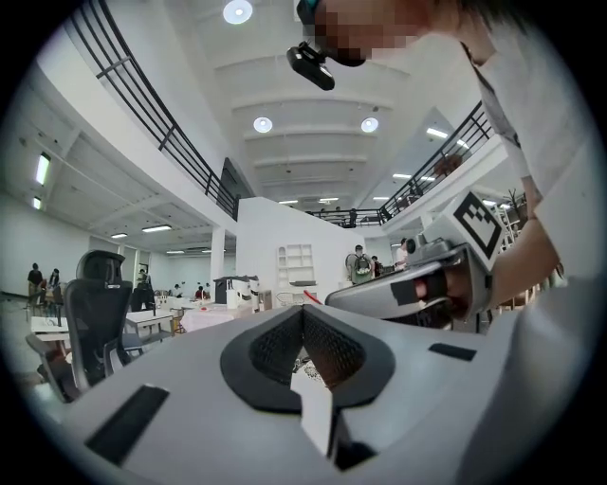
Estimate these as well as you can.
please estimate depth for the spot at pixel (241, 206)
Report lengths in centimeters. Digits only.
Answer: 440.8
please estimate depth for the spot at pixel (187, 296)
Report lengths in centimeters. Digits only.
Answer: 478.7
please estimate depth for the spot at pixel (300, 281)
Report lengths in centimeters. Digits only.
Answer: 364.7
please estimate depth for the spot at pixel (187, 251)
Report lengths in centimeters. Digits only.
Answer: 517.1
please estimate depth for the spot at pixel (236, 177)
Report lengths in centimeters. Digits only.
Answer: 543.7
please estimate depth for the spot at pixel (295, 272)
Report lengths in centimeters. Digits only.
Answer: 386.4
